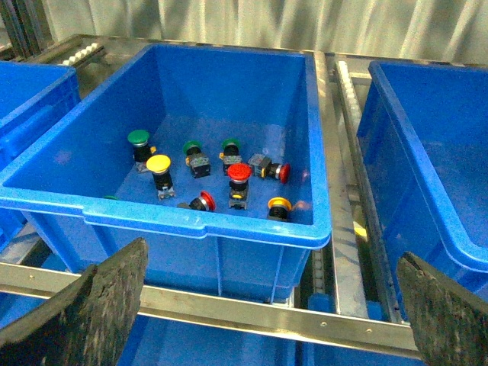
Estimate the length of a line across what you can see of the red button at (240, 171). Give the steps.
Physical span ≈ 4.0 cm
Endpoints: (227, 171), (251, 171)
Span in the image = 251 - 227 = 24 px
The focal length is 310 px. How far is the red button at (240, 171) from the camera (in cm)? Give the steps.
Distance = focal length * physical span / span in the image = 310 * 4.0 / 24 = 51.7 cm
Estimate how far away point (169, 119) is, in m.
0.749
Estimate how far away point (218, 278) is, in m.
0.377
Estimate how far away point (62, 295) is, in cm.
7.0
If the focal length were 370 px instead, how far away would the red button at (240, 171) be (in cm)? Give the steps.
Distance = focal length * physical span / span in the image = 370 * 4.0 / 24 = 61.7 cm
